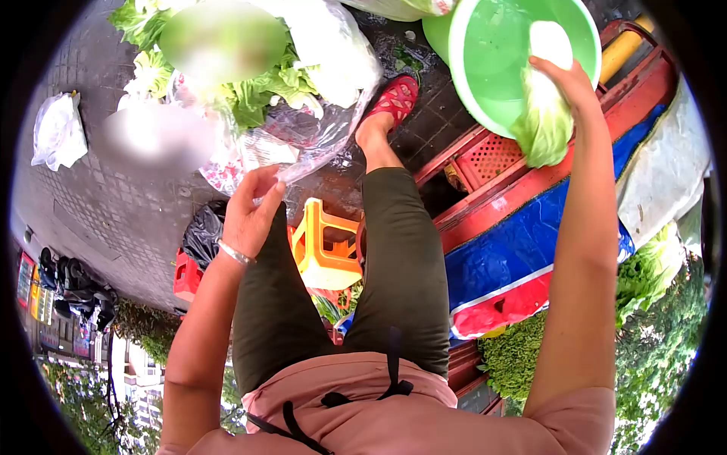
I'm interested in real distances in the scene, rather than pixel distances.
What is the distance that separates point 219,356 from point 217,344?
0.022 metres

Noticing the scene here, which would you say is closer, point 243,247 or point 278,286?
point 243,247

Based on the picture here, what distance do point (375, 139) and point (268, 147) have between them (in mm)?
284

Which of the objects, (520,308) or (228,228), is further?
(520,308)

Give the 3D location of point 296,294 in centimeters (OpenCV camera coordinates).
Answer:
(-13.6, 12.7, 43.5)

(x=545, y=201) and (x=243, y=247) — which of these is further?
(x=545, y=201)

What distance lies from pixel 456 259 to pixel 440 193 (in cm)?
36.9

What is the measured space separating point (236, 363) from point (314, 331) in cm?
16.7

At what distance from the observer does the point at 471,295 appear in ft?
1.670

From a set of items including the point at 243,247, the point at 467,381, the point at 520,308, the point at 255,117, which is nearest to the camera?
the point at 243,247

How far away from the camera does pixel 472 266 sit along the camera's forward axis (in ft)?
1.753

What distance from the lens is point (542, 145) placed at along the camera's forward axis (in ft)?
0.892

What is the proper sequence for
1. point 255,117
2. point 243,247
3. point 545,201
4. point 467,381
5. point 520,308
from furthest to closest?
point 467,381
point 255,117
point 520,308
point 545,201
point 243,247

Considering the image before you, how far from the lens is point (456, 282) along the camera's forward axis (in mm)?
551

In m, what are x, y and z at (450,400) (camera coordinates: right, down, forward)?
(0.144, 0.287, 0.295)

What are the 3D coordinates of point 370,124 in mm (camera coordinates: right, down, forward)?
(16, -283, 583)

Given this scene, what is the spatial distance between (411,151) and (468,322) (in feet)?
1.920

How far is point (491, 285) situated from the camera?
48.7 centimetres

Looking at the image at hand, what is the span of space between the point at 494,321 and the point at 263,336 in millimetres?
497

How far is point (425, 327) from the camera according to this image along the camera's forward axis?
0.344m

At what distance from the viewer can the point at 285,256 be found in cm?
47.6

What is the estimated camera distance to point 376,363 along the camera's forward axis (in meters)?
0.283

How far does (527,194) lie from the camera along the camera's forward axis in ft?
1.505
